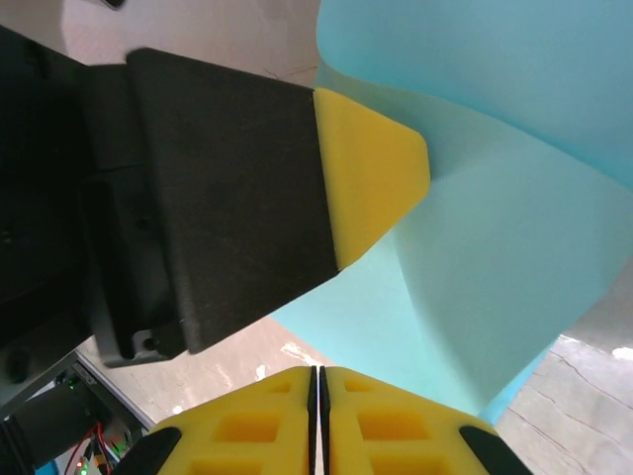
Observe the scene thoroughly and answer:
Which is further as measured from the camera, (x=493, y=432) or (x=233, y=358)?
(x=233, y=358)

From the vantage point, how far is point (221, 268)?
76mm

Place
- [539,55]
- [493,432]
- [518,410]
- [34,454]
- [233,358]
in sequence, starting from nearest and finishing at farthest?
[493,432] → [539,55] → [518,410] → [233,358] → [34,454]

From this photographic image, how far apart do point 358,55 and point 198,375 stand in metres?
0.206

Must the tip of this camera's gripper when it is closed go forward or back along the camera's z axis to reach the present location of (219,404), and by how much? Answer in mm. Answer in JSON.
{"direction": "back", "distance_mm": 22}

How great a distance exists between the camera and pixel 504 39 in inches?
3.48

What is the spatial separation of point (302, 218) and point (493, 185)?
55mm

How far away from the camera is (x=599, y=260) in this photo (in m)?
0.089

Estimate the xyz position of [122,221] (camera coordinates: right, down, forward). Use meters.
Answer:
(-0.039, -0.004, 0.079)

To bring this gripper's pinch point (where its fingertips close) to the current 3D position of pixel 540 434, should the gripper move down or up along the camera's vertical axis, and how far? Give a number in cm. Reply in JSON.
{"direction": "down", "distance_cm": 2.1}

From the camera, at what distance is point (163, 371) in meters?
0.274

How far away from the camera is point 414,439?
0.214 feet

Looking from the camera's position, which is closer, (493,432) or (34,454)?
(493,432)

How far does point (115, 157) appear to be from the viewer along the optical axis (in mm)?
77

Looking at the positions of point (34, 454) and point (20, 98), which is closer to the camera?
point (20, 98)

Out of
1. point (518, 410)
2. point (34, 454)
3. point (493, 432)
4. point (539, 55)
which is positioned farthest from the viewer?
point (34, 454)

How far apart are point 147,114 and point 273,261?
0.117 ft

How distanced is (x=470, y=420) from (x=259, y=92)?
0.068m

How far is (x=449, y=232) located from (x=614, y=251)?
0.124 ft

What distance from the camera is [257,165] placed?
73 mm

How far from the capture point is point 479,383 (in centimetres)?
11.8

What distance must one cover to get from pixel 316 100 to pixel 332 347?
0.353ft

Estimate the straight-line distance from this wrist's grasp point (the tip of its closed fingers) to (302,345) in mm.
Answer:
75

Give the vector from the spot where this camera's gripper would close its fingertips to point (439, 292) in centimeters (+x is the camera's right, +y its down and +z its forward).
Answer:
(3.7, -1.9, 2.5)

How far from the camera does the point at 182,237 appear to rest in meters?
0.074

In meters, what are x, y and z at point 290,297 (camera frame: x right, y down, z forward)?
(-0.004, 0.012, 0.078)

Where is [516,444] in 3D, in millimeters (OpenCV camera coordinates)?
(62, 62, 115)
